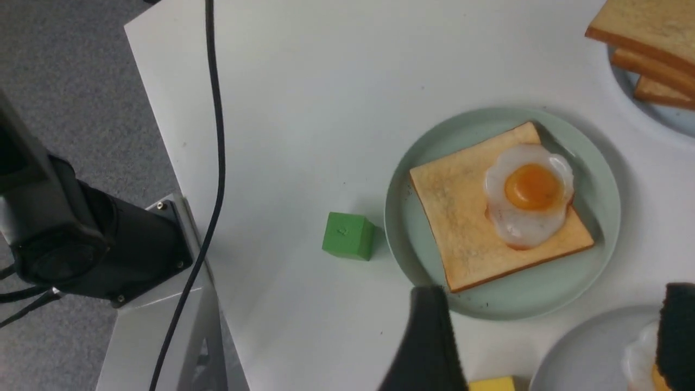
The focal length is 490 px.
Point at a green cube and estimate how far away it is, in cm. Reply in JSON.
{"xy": [348, 235], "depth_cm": 42.5}
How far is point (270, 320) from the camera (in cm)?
46.4
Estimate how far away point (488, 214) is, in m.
0.40
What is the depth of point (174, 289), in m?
0.49
